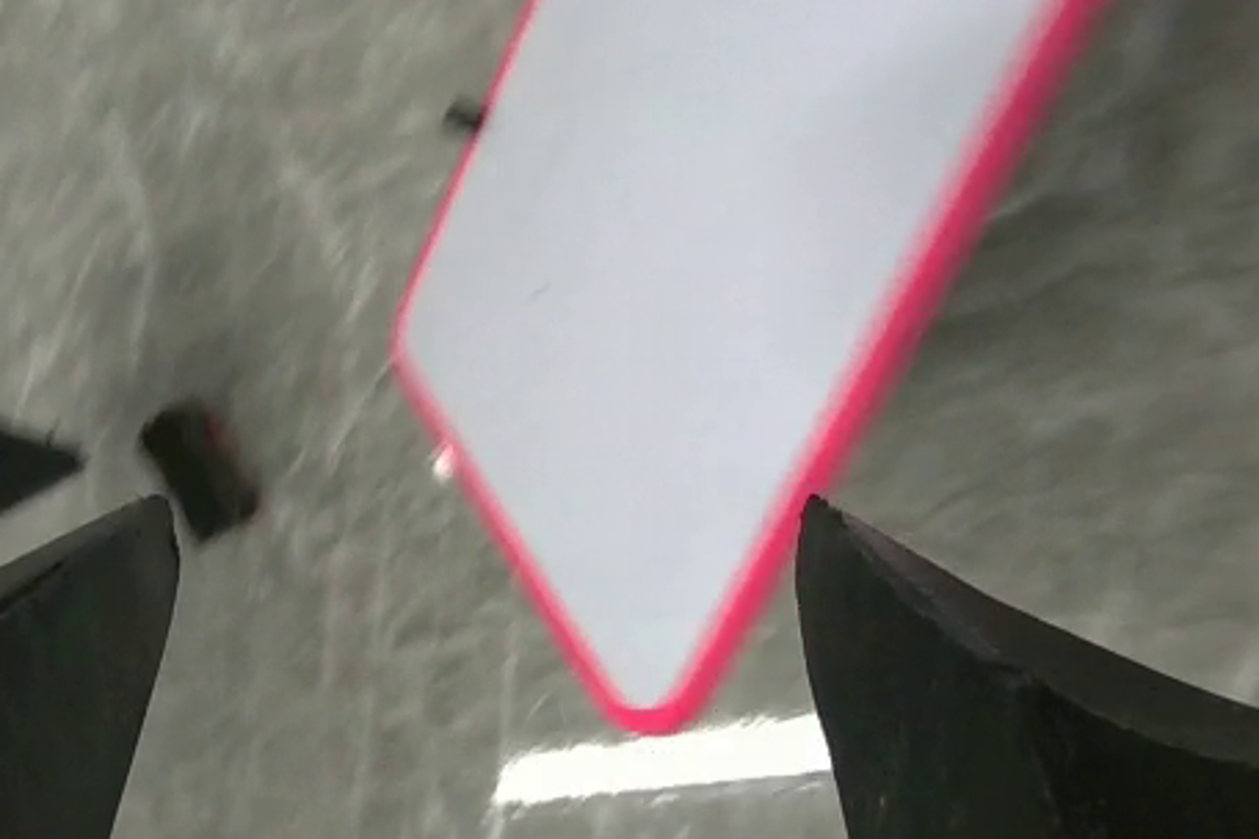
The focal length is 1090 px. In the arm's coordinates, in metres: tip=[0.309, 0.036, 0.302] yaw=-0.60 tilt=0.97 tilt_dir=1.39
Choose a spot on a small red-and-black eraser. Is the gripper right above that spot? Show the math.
Small red-and-black eraser: pixel (186, 448)
Where the gripper would land: (751, 468)
Gap right in the picture ≈ -0.356 m
Gap up in the picture ≈ -0.017 m
Picture right, in the arm's axes = (cos(yaw), sin(yaw)) = (cos(-0.60), sin(-0.60)) = (0.825, -0.565)
Picture up, in the arm's axes = (-sin(yaw), cos(yaw)) = (0.565, 0.825)
Move = gap right × picture right + gap up × picture up = -0.356 × (0.825, -0.565) + (-0.017) × (0.565, 0.825) = (-0.303, 0.187) m
Target = tip + move = (0.309, 0.036) + (-0.303, 0.187) = (0.006, 0.223) m
Distance to move = √((-0.303)² + 0.187²) = 0.356 m
Lined up (within 0.02 m)? 0.356 ≥ 0.02, so no
